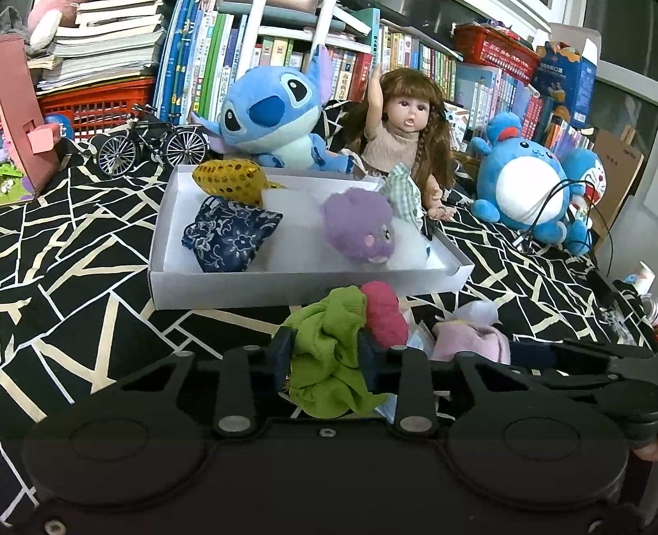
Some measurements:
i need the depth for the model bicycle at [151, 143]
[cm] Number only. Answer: 38.4
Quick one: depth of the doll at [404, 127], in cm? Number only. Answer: 43.3
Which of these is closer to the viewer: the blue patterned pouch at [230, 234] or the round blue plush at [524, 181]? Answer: blue patterned pouch
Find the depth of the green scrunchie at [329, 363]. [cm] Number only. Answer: 14.3
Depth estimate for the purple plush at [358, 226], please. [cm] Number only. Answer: 24.6
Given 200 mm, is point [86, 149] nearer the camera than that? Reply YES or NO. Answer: NO
